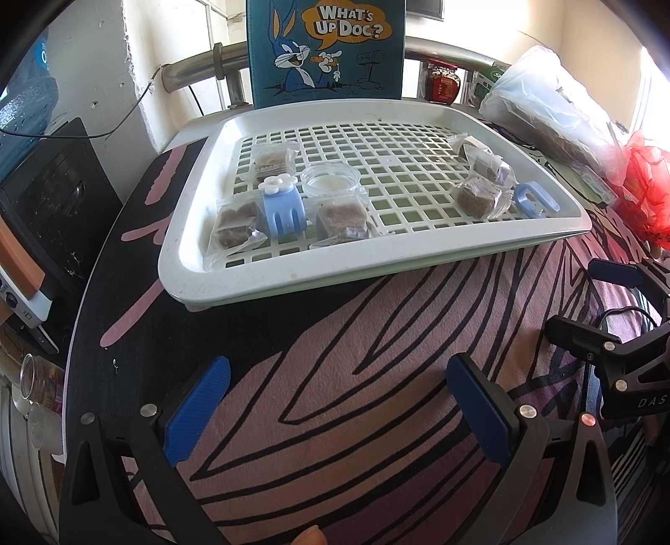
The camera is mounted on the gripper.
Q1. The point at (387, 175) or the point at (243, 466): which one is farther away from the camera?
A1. point at (387, 175)

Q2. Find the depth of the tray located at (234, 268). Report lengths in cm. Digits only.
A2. 9.9

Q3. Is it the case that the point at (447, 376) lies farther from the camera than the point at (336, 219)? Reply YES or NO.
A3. NO

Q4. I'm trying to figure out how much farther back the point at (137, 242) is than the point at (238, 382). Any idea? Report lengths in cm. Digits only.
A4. 5.6

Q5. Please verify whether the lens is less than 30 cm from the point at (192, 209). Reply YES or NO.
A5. YES

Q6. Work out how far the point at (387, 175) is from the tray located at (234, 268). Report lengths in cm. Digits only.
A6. 14.4

